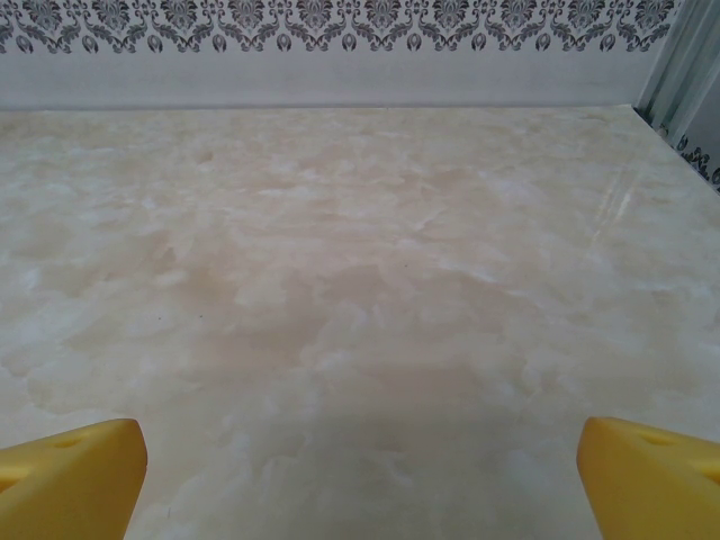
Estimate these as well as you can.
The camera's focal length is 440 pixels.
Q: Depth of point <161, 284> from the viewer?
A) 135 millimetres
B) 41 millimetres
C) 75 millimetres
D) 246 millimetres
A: D) 246 millimetres
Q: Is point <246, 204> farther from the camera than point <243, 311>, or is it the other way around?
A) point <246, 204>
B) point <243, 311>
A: A) point <246, 204>
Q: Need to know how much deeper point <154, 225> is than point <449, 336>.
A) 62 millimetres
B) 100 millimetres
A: A) 62 millimetres
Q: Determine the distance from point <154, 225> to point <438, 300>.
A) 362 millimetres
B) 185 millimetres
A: B) 185 millimetres
